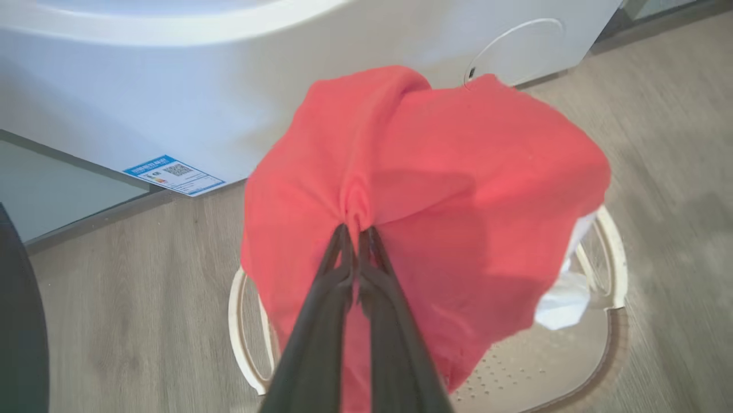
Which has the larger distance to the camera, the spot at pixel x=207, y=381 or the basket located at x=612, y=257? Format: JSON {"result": "spot at pixel x=207, y=381"}
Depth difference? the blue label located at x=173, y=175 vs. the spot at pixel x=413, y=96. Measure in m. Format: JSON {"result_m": 0.241}
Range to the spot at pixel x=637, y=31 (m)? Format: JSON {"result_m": 0.389}
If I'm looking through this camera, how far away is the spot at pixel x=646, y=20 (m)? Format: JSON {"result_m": 0.325}
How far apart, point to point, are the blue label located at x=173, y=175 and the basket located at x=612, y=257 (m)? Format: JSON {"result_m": 0.465}
